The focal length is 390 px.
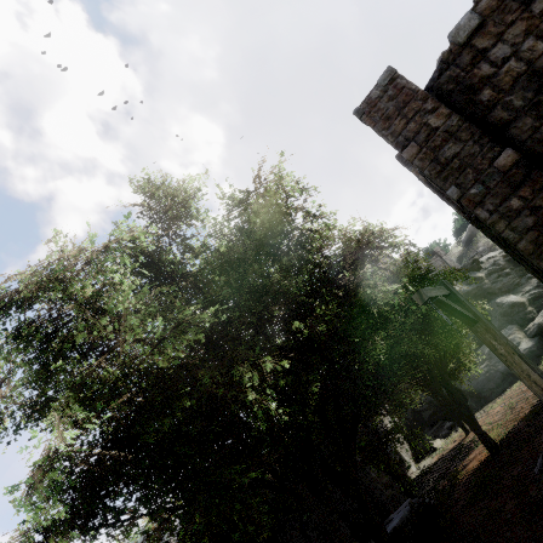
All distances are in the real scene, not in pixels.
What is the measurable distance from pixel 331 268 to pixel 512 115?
19.2ft

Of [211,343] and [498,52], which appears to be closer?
[498,52]

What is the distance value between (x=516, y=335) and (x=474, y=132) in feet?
94.9

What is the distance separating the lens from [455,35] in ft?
24.9

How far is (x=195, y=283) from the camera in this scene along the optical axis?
11.1m

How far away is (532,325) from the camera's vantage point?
28.7m

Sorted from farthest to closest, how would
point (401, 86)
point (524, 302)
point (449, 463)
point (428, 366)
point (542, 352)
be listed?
point (524, 302)
point (542, 352)
point (449, 463)
point (428, 366)
point (401, 86)

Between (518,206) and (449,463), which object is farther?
(449,463)

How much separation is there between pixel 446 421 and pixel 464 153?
31.7 m

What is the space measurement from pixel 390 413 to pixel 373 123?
9.06 meters

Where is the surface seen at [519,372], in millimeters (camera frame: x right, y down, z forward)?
(3970, 1605, 5906)

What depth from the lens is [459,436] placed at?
2653 cm

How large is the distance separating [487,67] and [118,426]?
31.5ft

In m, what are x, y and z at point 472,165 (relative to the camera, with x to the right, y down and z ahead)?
(3.97, -2.10, 7.08)

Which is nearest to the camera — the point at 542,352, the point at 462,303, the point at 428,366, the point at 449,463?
the point at 462,303

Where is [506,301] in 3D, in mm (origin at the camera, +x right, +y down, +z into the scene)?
(20903, 2604, 32492)

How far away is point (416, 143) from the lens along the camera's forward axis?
7785 millimetres

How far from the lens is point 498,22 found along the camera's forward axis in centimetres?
711

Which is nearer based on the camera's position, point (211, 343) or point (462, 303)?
point (462, 303)

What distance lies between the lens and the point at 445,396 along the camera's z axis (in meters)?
19.1

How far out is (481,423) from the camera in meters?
24.9

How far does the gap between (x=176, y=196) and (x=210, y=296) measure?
3.53m

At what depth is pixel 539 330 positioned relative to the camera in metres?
27.9
